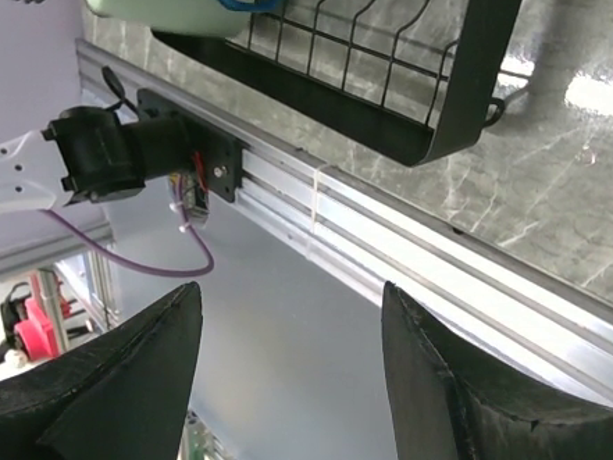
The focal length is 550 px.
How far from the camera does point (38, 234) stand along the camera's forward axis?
813 millimetres

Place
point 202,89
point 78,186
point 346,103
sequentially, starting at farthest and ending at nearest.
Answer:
point 202,89 > point 78,186 > point 346,103

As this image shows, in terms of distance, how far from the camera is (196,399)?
0.832 meters

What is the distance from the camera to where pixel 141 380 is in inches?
3.78

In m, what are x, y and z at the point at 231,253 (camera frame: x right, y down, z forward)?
(-0.083, 0.026, 0.605)

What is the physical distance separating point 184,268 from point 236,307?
0.392ft

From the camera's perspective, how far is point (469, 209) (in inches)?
13.82

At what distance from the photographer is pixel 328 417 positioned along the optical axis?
21.76 inches

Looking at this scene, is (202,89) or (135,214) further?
(135,214)

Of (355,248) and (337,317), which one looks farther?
(337,317)

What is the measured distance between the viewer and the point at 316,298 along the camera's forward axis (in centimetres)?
50.8

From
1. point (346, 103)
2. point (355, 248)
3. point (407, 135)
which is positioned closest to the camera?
point (407, 135)

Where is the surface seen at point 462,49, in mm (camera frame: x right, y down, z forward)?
(70, -82, 246)

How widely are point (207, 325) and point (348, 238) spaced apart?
33.4 cm

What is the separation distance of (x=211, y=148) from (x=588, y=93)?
1.211 ft

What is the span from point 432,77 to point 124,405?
30.2cm

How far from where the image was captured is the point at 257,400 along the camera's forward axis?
66.7 cm

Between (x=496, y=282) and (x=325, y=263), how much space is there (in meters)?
0.167

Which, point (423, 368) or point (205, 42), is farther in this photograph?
point (205, 42)

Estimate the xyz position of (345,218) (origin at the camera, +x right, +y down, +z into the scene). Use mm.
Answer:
(32, -9, 445)

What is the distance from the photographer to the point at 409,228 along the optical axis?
0.395 metres

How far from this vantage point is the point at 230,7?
1.198ft
